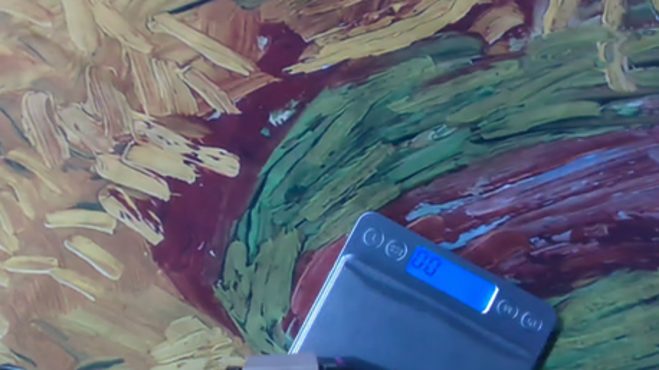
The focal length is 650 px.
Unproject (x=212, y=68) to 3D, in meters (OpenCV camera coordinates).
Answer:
(-0.060, -0.060, 0.333)

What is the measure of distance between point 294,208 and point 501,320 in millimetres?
113

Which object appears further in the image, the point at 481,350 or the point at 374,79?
the point at 374,79

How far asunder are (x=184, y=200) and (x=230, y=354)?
0.080 metres

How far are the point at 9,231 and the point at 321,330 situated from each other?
16.5 centimetres

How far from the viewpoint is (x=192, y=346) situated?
318mm

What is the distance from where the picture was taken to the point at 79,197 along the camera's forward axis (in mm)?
323

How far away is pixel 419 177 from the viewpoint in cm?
33.1

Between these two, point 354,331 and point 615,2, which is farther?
point 615,2

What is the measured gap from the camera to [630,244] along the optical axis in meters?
0.331

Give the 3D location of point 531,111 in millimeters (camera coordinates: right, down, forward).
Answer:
(102, -37, 336)

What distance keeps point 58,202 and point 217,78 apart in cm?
10.3

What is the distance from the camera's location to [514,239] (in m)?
0.329

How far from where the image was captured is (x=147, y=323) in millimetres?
319

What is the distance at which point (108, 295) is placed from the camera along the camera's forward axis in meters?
0.319

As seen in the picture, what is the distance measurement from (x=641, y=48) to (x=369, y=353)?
20.5cm

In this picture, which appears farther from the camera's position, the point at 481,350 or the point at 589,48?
the point at 589,48

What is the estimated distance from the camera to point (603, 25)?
1.118 ft

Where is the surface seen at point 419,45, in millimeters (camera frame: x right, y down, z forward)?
(45, -71, 335)

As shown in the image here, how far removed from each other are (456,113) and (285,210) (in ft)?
0.327

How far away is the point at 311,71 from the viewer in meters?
0.334
